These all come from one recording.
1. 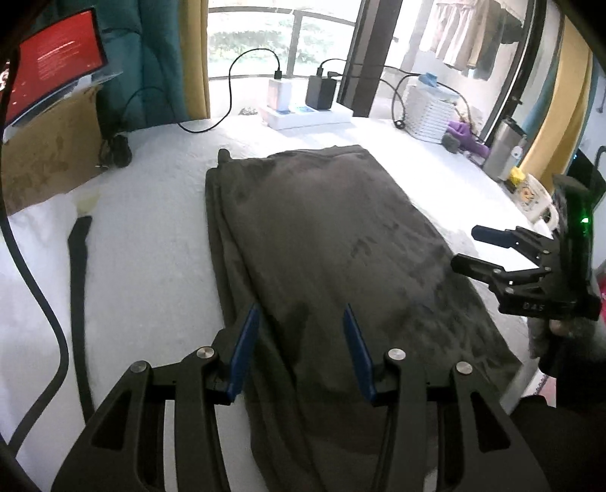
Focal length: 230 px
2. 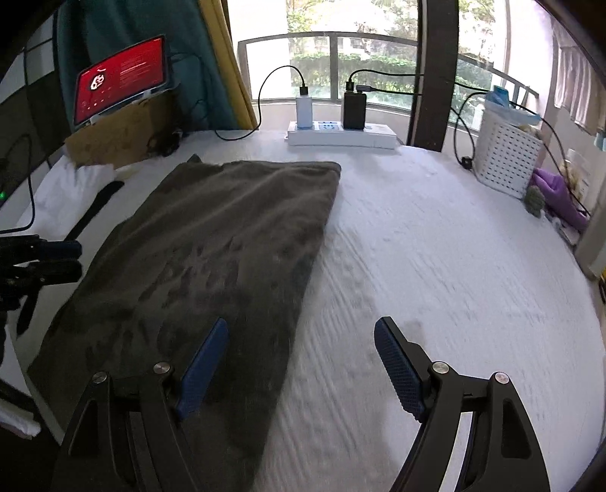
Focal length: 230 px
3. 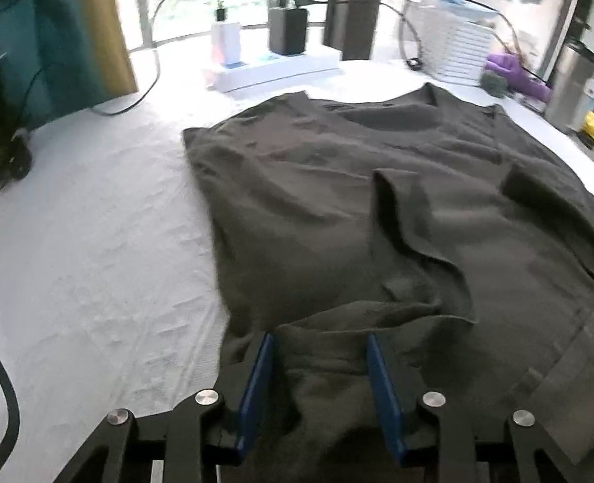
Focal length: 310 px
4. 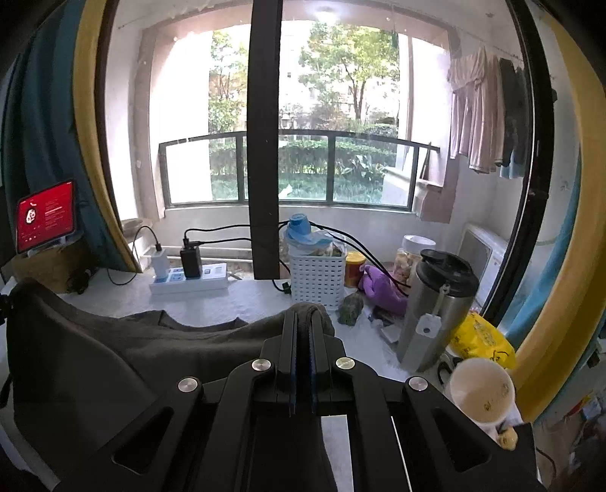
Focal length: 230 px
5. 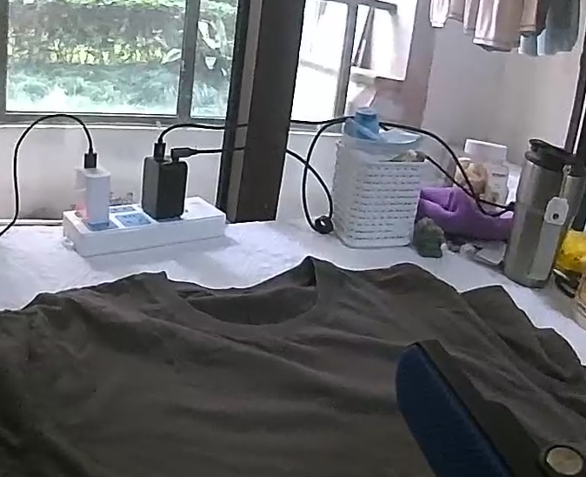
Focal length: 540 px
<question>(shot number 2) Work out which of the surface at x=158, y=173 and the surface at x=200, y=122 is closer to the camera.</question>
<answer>surface at x=158, y=173</answer>
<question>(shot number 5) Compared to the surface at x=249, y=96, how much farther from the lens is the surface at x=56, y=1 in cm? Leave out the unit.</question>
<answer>69.0</answer>
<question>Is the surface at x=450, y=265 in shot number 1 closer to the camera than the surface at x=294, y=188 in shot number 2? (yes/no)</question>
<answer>yes</answer>
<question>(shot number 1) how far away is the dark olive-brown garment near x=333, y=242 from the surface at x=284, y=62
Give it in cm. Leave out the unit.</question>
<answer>197.7</answer>
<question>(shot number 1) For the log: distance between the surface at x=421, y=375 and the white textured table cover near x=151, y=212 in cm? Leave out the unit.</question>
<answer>25.5</answer>
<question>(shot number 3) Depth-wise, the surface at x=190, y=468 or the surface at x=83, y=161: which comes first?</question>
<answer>surface at x=190, y=468</answer>
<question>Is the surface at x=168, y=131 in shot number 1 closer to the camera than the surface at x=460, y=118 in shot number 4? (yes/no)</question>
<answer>yes</answer>
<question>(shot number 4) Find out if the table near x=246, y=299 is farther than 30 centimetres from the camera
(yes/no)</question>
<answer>yes</answer>
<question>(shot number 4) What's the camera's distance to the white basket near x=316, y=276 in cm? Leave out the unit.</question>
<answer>39.2</answer>
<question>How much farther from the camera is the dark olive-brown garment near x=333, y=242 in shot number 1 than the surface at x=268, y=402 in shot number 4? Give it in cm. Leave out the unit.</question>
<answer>12.7</answer>
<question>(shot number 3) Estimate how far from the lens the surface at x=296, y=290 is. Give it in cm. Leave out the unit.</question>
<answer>14.4</answer>
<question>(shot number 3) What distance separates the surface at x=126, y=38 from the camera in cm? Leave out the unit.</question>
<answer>27.3</answer>
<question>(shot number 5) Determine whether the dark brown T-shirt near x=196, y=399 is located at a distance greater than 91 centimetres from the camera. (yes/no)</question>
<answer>no</answer>
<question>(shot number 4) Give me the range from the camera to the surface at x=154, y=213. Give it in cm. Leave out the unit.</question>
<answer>180.1</answer>
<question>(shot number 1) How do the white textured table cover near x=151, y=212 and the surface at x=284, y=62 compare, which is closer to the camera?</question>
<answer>white textured table cover near x=151, y=212</answer>
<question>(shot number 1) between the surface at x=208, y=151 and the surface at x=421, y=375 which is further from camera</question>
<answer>surface at x=208, y=151</answer>
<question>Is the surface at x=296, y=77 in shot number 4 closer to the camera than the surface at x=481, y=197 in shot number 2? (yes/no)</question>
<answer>no</answer>
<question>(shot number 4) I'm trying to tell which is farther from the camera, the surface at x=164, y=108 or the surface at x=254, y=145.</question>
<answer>surface at x=164, y=108</answer>
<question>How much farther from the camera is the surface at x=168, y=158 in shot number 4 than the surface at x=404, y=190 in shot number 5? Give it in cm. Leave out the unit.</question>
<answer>107.0</answer>
